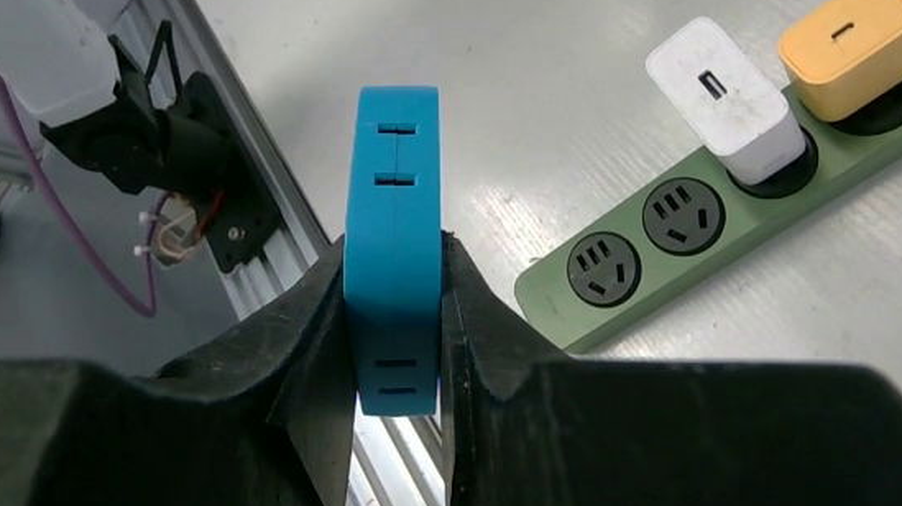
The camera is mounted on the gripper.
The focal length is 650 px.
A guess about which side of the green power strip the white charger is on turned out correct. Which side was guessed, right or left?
right

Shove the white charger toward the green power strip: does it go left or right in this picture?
left

